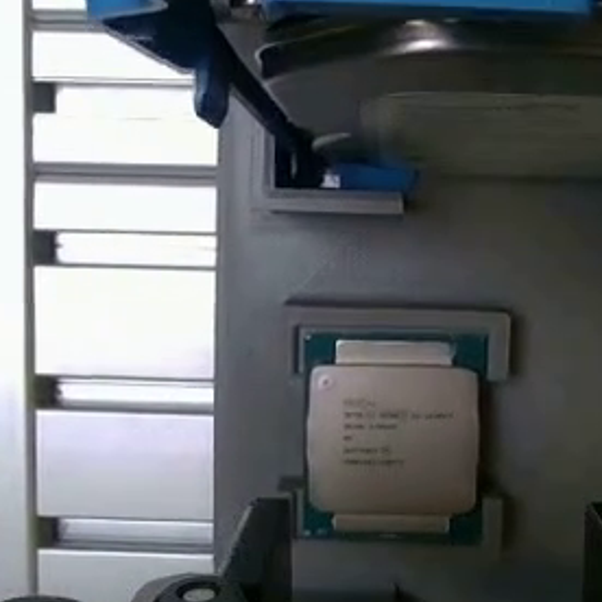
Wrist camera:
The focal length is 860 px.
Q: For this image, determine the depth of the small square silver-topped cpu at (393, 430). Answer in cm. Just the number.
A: 20.7
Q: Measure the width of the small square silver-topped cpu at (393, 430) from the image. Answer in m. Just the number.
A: 0.041
